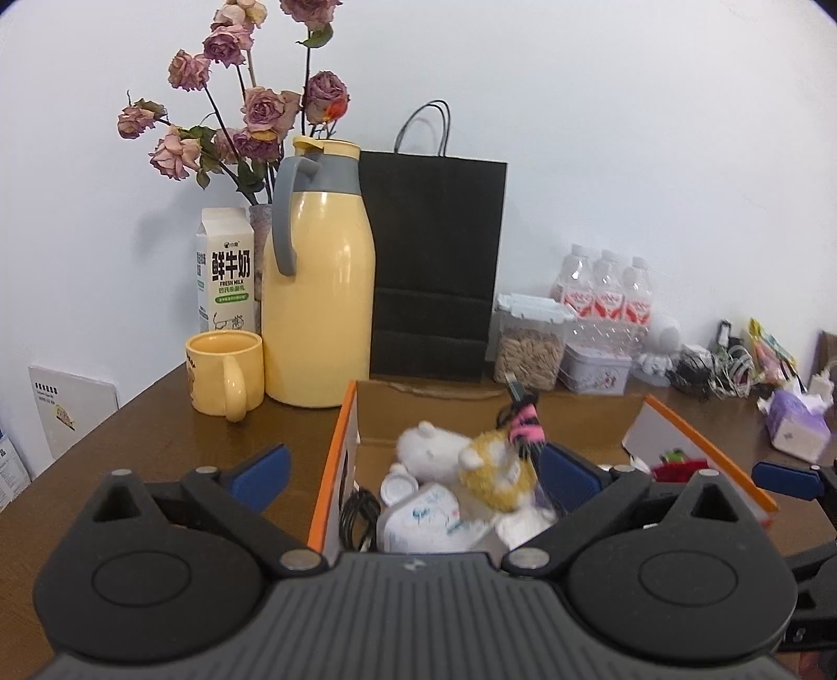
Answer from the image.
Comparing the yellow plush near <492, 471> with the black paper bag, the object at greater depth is the black paper bag.
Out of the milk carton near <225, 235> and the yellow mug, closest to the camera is the yellow mug.
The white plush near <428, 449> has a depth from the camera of 31cm.
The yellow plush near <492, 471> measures 4cm across.
